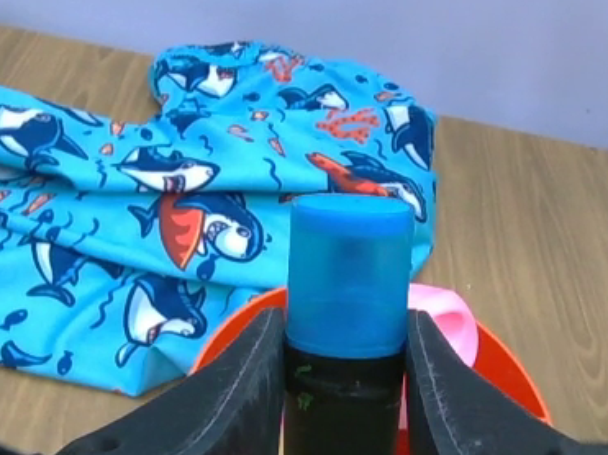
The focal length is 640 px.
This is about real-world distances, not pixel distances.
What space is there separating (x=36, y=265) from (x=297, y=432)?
288 millimetres

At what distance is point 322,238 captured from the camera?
0.436ft

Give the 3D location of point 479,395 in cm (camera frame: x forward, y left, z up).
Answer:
(9.0, -2.5, -2.4)

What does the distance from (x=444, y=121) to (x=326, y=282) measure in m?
0.47

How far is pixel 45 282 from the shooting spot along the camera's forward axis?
1.251 ft

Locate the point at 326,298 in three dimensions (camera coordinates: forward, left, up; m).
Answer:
(0.134, -0.005, -0.015)

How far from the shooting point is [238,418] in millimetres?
86

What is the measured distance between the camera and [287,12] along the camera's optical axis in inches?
23.36

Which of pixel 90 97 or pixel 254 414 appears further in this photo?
pixel 90 97

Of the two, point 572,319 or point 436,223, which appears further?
point 436,223

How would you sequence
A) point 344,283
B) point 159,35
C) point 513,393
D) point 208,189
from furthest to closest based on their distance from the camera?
point 159,35 > point 208,189 > point 513,393 > point 344,283

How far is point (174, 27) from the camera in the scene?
24.01 inches

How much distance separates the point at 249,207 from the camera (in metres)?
0.41

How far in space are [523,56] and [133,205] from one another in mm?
399

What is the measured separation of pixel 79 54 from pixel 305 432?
0.50m

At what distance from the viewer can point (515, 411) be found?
0.274 ft

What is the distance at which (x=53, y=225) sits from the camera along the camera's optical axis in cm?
39.0

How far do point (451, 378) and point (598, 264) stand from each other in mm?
428

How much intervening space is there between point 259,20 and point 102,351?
1.184ft

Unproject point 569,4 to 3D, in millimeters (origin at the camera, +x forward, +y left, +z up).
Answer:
(563, -241, 204)

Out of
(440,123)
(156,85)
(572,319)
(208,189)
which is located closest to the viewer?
(208,189)

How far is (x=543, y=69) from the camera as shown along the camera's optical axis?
605mm

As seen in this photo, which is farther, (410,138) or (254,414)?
(410,138)
